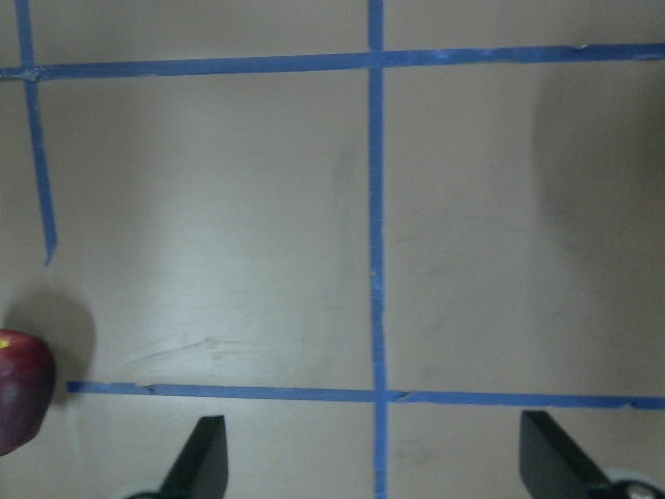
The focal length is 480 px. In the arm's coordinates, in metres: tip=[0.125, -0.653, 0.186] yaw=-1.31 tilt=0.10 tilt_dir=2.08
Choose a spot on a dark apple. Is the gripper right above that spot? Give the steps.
Dark apple: at (26, 359)
Going straight down, the gripper lands at: (377, 294)
Error right in the image: about -0.261 m
Error up in the image: about -0.044 m
Image right, in the arm's axes = (cos(yaw), sin(yaw)) = (cos(-1.31), sin(-1.31)) = (0.258, -0.966)
Image up, in the arm's axes = (-sin(yaw), cos(yaw)) = (0.966, 0.258)
Move = error right * image right + error up * image up = -0.261 * (0.258, -0.966) + (-0.044) * (0.966, 0.258) = (-0.110, 0.241) m
Goal = tip + move = (0.125, -0.653) + (-0.110, 0.241) = (0.015, -0.412) m
Distance to move = sqrt((-0.110)^2 + 0.241^2) = 0.265 m
Lined up (within 0.02 m)? 0.265 >= 0.02, so no
